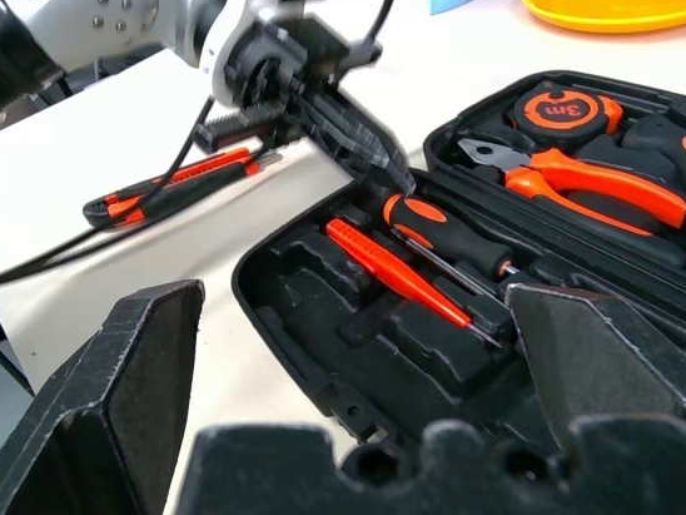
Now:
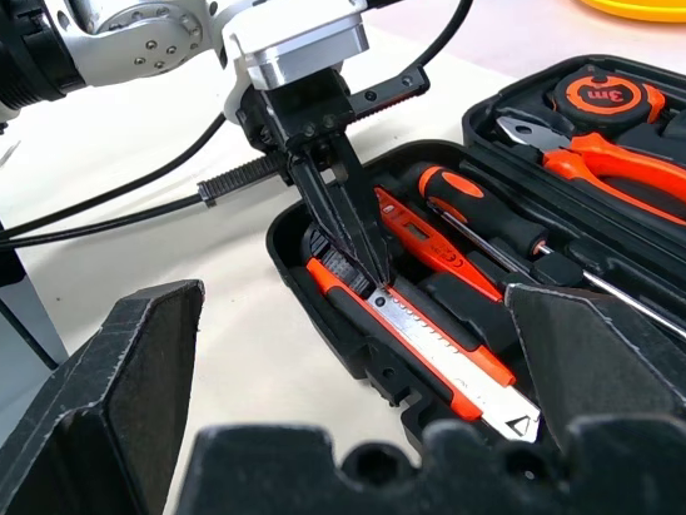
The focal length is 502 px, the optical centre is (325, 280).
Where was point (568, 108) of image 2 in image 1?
[528, 125]
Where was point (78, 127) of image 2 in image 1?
[53, 179]
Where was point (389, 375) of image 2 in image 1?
[354, 412]
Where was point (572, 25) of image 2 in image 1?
[533, 43]
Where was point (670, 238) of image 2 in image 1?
[632, 250]
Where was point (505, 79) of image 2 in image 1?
[467, 101]
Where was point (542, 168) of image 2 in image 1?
[503, 188]
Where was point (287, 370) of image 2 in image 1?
[256, 412]
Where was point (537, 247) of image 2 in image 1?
[503, 268]
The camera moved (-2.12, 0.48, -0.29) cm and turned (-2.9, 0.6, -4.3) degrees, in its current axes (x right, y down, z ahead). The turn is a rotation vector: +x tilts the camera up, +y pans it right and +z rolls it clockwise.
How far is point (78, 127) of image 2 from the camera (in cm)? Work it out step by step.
Same point in image 1: (53, 179)
Lens distortion: small
Without the rotation = (53, 179) rotated by (2.9, -0.6, 4.3) degrees = (52, 131)
Disparity in x = 52 - 78 = -26 px
Pixels from centre = 52 - 325 = -273 px
Depth = (focal length * move right - pixels from centre * move ahead) / disparity = (502 * (-2.12) - (-273) * (-0.29)) / (-26) = (-1064.24 - 79.17) / (-26) = -1143.41 / (-26) = 44.0 cm
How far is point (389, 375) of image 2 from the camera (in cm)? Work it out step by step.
Same point in image 1: (354, 412)
Lens distortion: small
Without the rotation = (354, 412) rotated by (2.9, -0.6, 4.3) degrees = (340, 387)
Disparity in x = 340 - 389 = -49 px
Pixels from centre = 340 - 325 = 15 px
Depth = (focal length * move right - pixels from centre * move ahead) / disparity = (502 * (-2.12) - 15 * (-0.29)) / (-49) = (-1064.24 - (-4.35)) / (-49) = -1059.89 / (-49) = 21.6 cm
